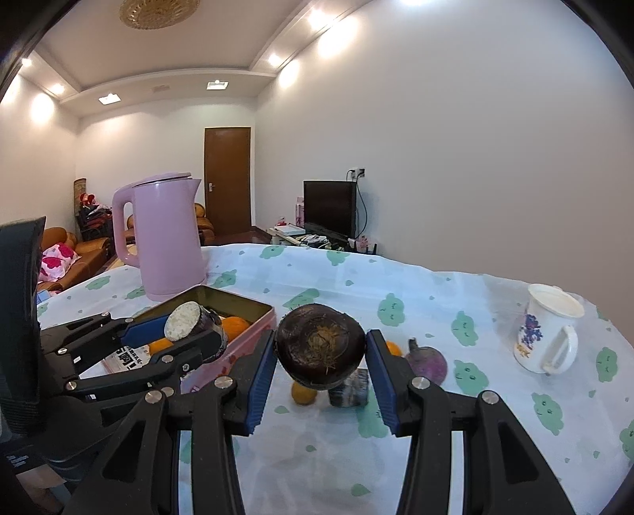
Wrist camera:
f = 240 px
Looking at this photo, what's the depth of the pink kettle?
37.1 cm.

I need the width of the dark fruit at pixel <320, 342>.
4.1 cm.

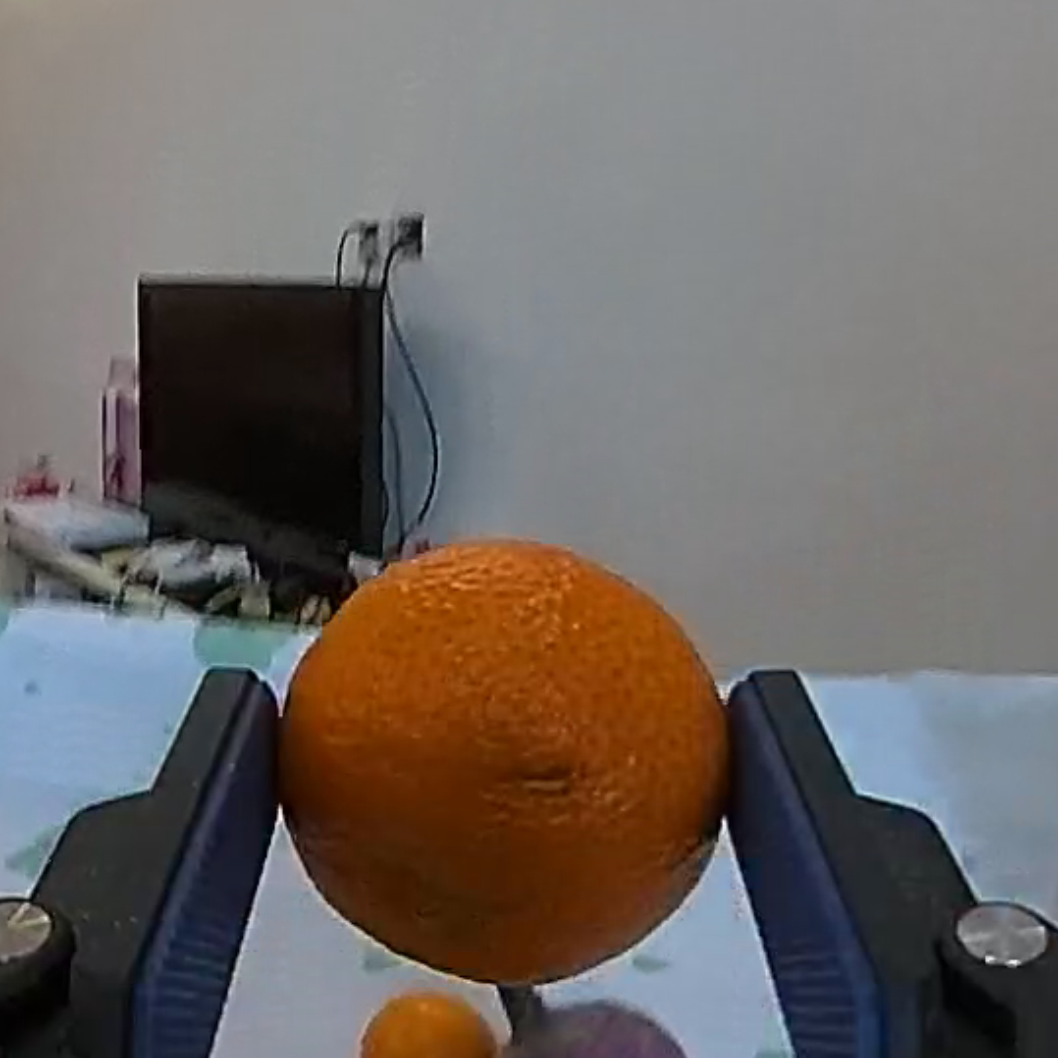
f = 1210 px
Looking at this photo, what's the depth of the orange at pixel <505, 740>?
10.2 cm.

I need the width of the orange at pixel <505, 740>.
4.4 cm.

